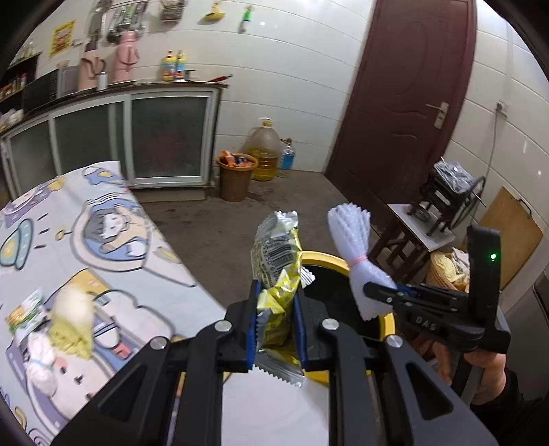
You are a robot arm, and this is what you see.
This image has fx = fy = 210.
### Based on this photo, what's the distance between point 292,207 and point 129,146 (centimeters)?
114.3 cm

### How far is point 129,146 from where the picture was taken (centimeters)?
89.3 cm

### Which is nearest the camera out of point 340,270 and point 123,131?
point 340,270

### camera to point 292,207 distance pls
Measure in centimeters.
148.1 cm

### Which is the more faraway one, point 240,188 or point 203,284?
point 240,188

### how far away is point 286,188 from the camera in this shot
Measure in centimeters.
167.1 cm

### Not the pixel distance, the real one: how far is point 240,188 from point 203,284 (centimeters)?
69.9 cm

